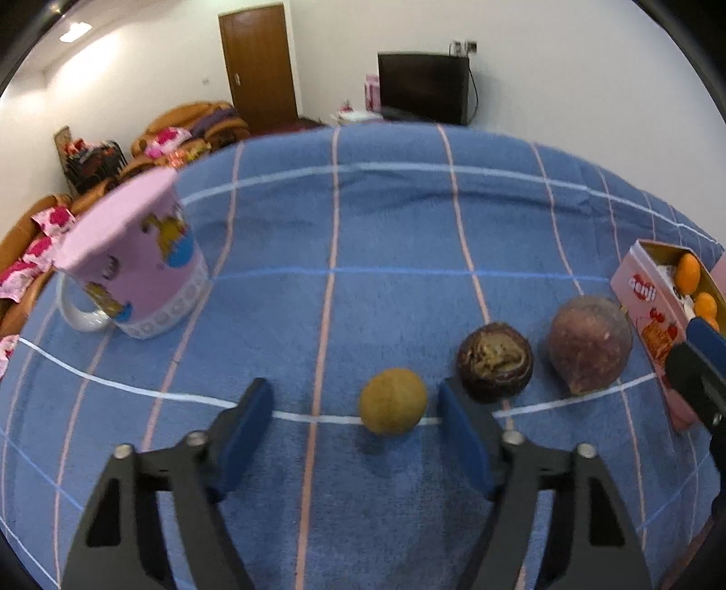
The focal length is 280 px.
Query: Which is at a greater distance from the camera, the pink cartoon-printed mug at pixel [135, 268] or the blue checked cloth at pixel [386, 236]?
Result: blue checked cloth
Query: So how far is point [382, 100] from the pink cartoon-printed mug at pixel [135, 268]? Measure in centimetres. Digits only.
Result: 205.3
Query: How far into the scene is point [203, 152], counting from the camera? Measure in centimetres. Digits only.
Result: 154.0
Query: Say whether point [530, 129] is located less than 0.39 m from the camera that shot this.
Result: No
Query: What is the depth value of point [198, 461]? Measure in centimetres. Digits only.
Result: 6.1
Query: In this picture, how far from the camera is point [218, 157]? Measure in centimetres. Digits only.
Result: 21.5
